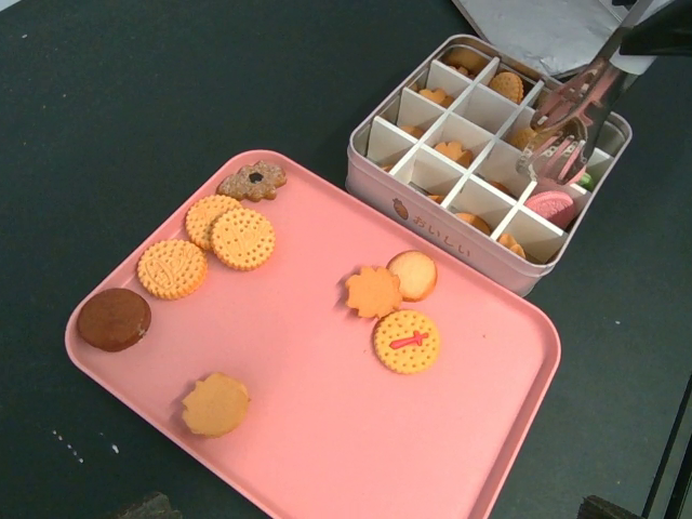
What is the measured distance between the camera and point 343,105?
0.450m

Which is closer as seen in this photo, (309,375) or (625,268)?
(309,375)

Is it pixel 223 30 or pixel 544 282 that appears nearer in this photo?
pixel 544 282

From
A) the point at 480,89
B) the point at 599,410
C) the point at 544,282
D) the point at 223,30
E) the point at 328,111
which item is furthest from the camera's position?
the point at 223,30

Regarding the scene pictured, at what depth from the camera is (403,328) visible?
0.342 meters

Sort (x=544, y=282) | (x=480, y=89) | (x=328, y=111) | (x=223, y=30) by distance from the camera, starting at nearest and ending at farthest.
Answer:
1. (x=544, y=282)
2. (x=480, y=89)
3. (x=328, y=111)
4. (x=223, y=30)

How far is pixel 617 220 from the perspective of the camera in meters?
0.403

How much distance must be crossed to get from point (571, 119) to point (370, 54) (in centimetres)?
24.4

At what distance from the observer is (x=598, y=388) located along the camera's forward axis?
33.4cm

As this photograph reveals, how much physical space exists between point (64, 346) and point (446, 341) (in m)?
0.270

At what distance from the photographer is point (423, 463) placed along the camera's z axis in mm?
306

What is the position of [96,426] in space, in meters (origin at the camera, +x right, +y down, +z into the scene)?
(-0.162, 0.109, 0.314)

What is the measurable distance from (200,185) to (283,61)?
0.165 metres

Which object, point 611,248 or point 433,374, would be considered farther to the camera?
point 611,248

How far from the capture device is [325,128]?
0.437 m

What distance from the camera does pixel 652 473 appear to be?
1.010 ft

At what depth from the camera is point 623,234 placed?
0.396 m

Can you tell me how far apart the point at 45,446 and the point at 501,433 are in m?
0.298

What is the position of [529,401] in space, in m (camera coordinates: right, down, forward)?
(0.129, 0.100, 0.322)

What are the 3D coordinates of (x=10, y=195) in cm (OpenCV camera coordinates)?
(-26.9, -5.2, 39.2)

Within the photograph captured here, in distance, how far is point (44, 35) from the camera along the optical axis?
47.7 cm

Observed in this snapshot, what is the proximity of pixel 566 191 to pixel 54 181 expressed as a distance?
0.410 m

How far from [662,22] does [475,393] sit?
250mm
